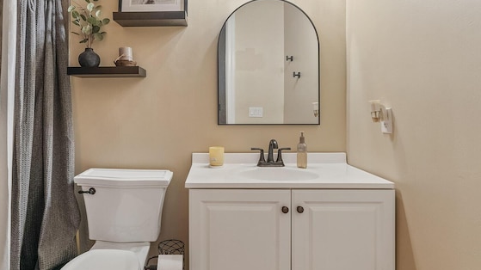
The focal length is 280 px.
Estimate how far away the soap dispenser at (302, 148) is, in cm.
171.0
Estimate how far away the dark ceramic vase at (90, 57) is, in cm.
172.5
